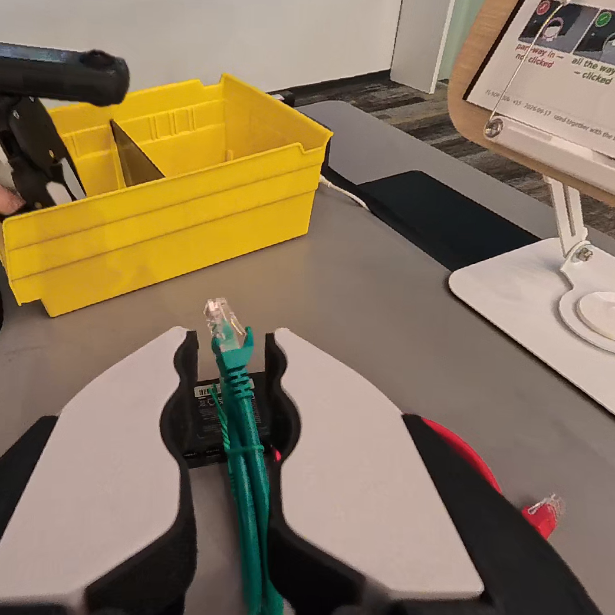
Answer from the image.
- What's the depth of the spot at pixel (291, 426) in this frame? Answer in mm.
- I'd estimate 92 mm.
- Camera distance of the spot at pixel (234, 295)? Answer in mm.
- About 424 mm.
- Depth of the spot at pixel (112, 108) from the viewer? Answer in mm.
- The depth is 504 mm.
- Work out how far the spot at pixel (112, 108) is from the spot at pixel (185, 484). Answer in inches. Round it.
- Close to 21 in.
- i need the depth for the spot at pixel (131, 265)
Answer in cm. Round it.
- That's 40 cm.
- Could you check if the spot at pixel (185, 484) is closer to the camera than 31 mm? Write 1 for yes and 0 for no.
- 0
